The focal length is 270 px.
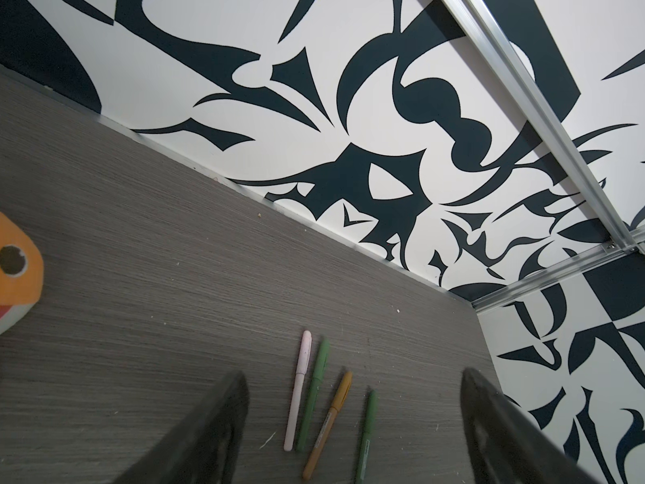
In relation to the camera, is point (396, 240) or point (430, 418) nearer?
point (430, 418)

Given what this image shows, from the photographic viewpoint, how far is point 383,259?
70.1cm

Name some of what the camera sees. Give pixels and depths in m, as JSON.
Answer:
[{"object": "green pen", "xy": [314, 393], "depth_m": 0.389}, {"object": "orange pen", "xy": [327, 424], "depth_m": 0.380}]

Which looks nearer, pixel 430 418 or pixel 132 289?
pixel 132 289

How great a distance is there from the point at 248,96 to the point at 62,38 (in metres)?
0.222

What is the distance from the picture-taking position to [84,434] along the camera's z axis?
26.6 cm

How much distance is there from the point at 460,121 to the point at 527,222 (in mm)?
344

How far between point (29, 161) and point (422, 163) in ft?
1.783

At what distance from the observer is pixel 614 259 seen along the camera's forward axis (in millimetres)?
630

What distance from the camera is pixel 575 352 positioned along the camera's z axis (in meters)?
0.645

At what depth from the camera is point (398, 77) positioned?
14.97 inches

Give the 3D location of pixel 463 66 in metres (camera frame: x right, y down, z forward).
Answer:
(0.205, -0.238, 0.363)

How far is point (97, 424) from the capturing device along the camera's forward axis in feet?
0.896

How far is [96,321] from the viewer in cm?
30.6

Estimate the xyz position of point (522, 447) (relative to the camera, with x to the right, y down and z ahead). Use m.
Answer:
(0.045, 0.043, 0.058)

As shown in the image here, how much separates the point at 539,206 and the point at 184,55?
0.719m

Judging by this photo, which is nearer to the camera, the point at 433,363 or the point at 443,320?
the point at 433,363

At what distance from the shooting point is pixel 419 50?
13.85 inches
